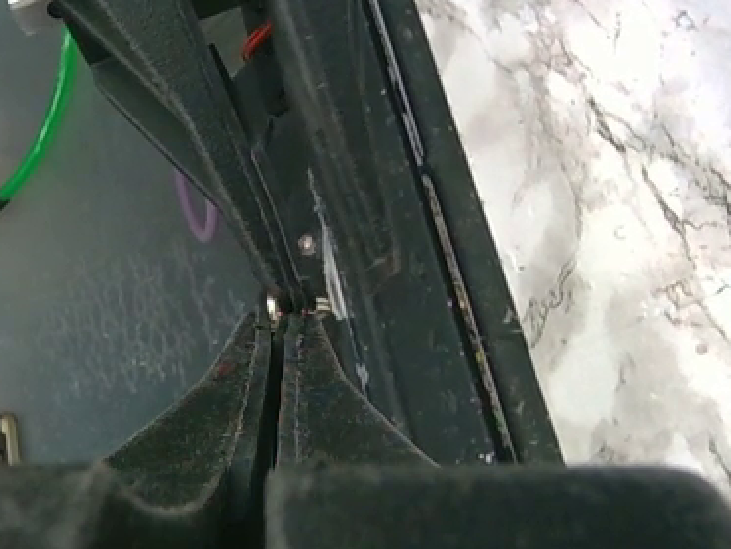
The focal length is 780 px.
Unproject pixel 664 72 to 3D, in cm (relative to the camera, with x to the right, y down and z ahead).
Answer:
(12.6, -8.5, 32.7)

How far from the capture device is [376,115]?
42.8 centimetres

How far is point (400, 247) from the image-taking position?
40.8 cm

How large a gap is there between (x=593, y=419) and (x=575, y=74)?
0.153 meters

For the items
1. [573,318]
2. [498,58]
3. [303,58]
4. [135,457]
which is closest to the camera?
[135,457]

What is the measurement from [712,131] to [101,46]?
25.2 cm

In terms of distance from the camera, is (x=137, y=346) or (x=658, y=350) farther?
(x=137, y=346)

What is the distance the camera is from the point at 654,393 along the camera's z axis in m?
0.321

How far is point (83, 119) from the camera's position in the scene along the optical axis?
24.09 inches

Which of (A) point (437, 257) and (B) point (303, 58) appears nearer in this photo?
(B) point (303, 58)

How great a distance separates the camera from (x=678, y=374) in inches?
12.40

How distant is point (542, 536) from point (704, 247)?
0.308 meters

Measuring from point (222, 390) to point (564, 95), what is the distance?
293mm

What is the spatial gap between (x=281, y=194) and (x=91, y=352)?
0.220 m

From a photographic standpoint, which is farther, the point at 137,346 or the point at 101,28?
the point at 137,346

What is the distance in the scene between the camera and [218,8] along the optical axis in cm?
17.6

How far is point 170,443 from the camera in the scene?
8.5 cm

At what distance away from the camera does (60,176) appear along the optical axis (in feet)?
2.056

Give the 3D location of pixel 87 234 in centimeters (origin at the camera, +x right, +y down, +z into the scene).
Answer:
(-21.7, -3.2, 59.2)

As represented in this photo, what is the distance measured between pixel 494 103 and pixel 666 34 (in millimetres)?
84

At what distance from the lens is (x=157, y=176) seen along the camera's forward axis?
1.776 feet

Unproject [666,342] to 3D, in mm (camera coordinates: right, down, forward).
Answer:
(120, 27, 319)

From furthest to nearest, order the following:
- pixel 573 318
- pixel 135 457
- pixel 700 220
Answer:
pixel 573 318 > pixel 700 220 > pixel 135 457
